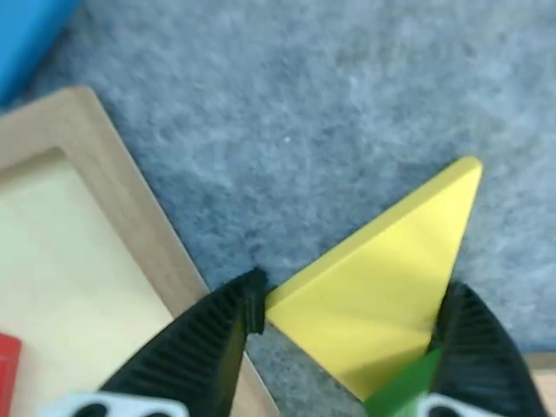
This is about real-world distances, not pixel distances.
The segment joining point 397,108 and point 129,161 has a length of 64 mm.
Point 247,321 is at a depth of 106 mm.
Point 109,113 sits 95 mm from the camera.
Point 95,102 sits 89 mm from the camera.
